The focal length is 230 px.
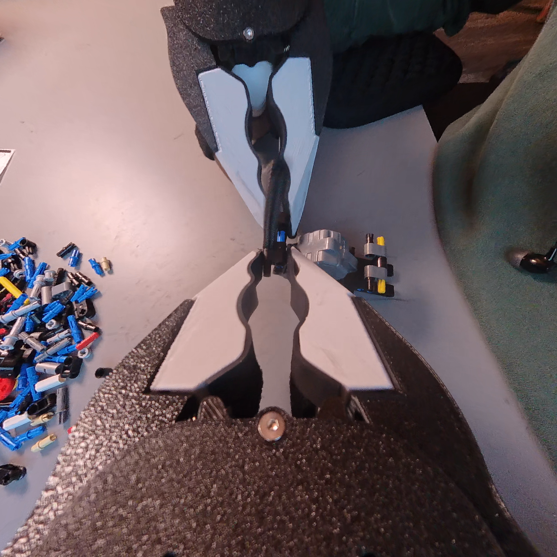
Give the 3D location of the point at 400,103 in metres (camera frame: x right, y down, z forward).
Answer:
(0.126, -0.181, 0.242)

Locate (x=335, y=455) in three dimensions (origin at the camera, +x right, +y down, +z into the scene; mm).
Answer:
(12, 36, 47)

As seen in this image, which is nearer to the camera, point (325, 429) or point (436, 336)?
point (325, 429)

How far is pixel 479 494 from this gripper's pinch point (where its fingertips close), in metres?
0.127

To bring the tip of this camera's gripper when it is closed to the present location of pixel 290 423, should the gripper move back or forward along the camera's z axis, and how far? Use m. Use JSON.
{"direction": "back", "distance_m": 0.100}

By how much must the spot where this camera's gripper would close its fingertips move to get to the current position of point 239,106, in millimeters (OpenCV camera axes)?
(-23, -87, -15)

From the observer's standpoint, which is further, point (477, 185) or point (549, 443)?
point (477, 185)

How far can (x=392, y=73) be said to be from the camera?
0.795ft

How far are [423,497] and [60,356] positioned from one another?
0.231m

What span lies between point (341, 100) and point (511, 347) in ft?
0.837

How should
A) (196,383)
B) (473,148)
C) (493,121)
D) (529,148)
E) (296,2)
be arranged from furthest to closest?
(473,148)
(493,121)
(529,148)
(296,2)
(196,383)

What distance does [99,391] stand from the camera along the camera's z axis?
64 millimetres

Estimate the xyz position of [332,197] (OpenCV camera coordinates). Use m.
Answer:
(0.050, -0.076, 0.218)

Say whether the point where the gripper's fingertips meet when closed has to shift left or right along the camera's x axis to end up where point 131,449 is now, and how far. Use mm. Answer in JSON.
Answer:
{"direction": "left", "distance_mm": 31}

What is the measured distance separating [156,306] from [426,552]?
0.646ft

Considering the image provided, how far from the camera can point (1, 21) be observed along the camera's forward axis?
0.367 meters

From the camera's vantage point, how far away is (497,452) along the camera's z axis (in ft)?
0.468

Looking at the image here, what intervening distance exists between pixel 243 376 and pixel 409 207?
21.0cm

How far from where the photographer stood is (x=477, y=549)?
0.037 meters

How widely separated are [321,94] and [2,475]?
1.006ft

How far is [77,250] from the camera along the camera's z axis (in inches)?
8.19

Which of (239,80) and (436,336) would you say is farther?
(436,336)

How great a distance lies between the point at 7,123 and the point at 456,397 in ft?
1.739

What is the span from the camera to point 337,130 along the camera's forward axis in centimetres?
24.7

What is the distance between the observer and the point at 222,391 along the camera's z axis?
0.066 m

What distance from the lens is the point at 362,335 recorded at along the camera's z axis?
0.262 ft

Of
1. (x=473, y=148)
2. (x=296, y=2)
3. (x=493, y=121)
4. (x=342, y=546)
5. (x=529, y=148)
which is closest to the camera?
(x=342, y=546)
